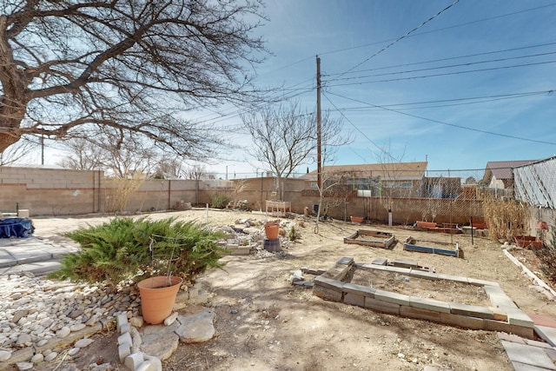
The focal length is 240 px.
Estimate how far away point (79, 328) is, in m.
2.334
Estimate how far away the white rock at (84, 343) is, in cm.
223.2
